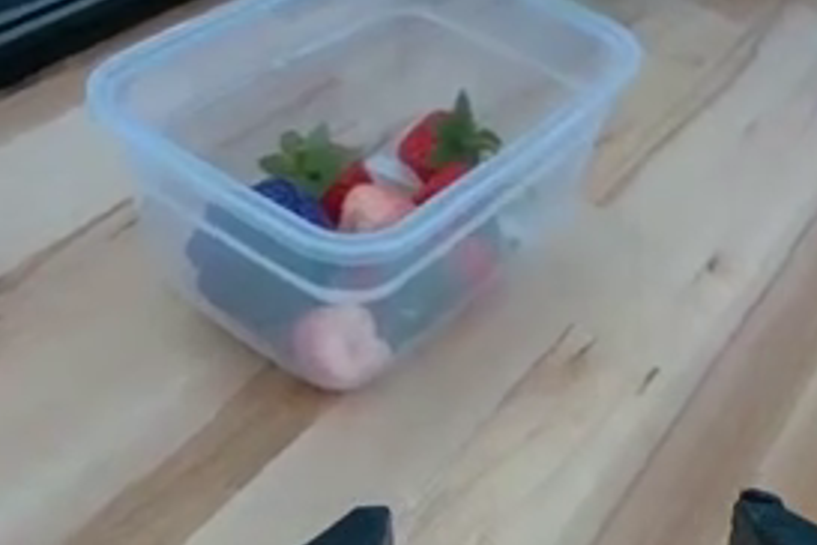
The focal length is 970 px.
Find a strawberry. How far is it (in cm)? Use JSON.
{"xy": [444, 139], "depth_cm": 39.6}
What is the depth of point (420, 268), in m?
0.289
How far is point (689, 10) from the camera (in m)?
0.562
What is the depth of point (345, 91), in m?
0.405
